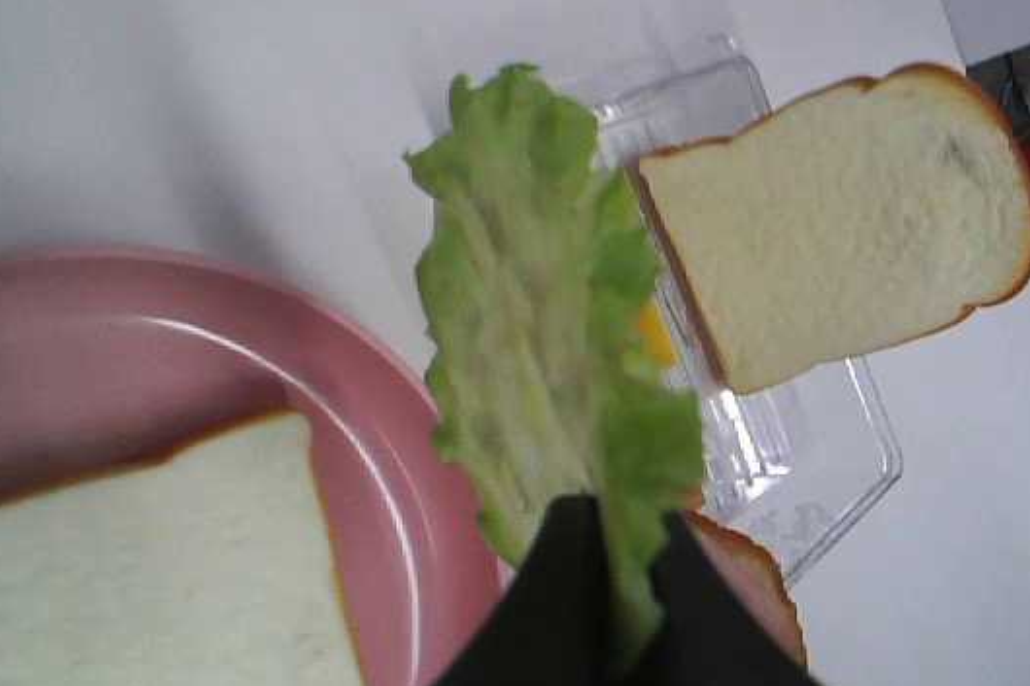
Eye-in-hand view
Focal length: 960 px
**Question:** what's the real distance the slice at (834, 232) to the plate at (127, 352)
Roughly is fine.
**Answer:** 24 cm

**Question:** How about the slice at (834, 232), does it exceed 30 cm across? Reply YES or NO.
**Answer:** NO

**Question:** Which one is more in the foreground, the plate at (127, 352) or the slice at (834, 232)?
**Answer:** the plate

